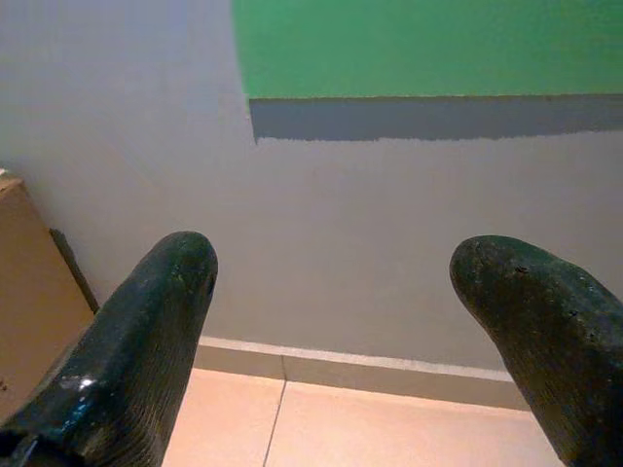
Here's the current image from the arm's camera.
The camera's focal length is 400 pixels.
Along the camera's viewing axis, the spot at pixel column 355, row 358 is 786 mm out.
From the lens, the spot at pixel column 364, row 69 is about 422 mm away.
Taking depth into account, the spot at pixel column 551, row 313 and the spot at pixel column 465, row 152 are 442 mm apart.
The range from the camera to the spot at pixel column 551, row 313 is 70 mm.
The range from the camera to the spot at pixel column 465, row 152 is 474 mm.
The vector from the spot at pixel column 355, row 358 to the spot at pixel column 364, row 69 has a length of 563 mm.
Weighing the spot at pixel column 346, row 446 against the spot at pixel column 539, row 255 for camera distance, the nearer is the spot at pixel column 539, row 255.
